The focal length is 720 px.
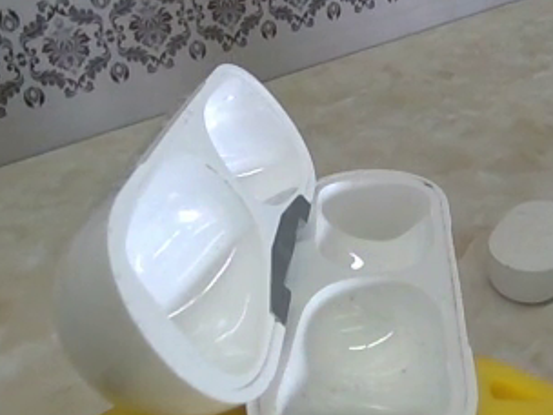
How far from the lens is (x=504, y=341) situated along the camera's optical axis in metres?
0.324

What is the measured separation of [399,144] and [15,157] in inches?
10.52

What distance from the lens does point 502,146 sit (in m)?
0.455

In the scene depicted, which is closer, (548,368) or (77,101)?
(548,368)

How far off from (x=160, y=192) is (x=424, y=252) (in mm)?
33

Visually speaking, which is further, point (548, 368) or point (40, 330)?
point (40, 330)

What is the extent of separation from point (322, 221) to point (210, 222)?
20 millimetres

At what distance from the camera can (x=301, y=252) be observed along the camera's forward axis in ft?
0.292

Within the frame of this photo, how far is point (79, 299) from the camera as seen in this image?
6.8 cm

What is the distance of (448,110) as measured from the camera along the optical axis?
50.3cm

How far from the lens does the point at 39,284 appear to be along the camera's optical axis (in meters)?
0.406

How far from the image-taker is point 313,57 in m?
0.590

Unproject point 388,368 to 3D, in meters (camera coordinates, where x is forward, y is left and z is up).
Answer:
(0.074, -0.012, -0.016)

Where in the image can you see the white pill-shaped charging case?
(368, 352)

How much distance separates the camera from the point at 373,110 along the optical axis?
51.7 centimetres

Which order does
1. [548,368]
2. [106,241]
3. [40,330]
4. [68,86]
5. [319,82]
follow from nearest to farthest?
[106,241], [548,368], [40,330], [68,86], [319,82]

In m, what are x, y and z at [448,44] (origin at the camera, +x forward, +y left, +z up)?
(0.594, -0.147, 0.139)
